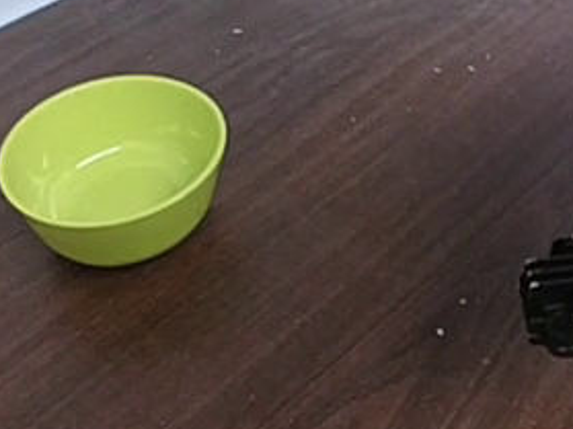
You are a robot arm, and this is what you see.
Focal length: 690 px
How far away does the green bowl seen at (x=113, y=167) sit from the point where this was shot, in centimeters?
37
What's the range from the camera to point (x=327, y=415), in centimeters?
28
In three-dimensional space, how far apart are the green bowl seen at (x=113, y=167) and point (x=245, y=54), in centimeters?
15
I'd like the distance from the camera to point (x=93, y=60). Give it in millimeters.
477
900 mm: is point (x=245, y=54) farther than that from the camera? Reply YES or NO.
NO
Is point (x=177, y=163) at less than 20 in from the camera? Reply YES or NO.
YES
